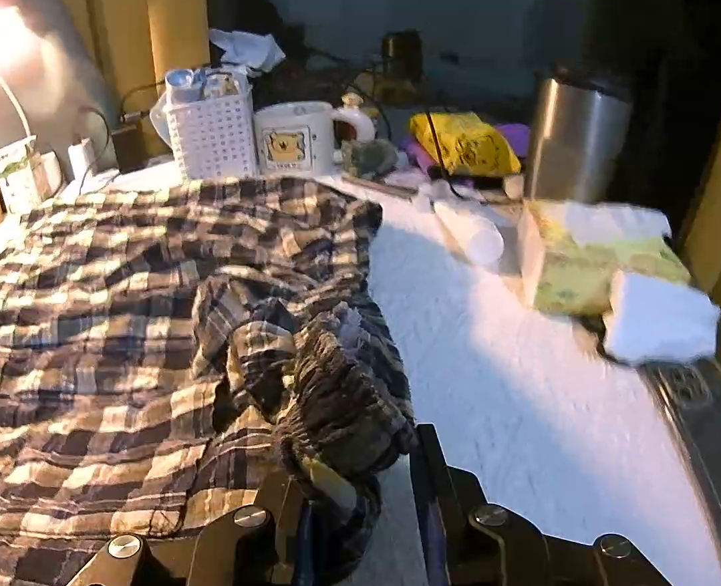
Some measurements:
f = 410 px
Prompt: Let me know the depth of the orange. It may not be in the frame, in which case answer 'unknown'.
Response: unknown

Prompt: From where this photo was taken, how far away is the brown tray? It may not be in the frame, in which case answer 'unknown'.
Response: unknown

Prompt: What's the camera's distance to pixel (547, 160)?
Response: Somewhere near 308 mm.

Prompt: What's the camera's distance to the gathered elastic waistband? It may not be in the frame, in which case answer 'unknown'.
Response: 104 mm from the camera.

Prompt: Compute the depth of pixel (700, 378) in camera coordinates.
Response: Estimated at 201 mm.

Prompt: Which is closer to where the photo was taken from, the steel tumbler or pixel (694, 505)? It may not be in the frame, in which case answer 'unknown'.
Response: The closer one is pixel (694, 505).

